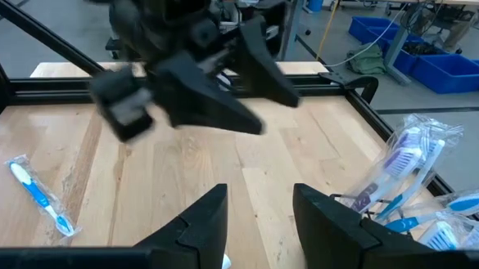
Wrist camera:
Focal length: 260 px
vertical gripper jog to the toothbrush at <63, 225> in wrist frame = 15 centimeters down.
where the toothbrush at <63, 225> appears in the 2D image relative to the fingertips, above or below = Below.
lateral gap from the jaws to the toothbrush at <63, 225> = 22 centimeters to the left.
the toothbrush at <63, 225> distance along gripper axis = 17 centimeters.
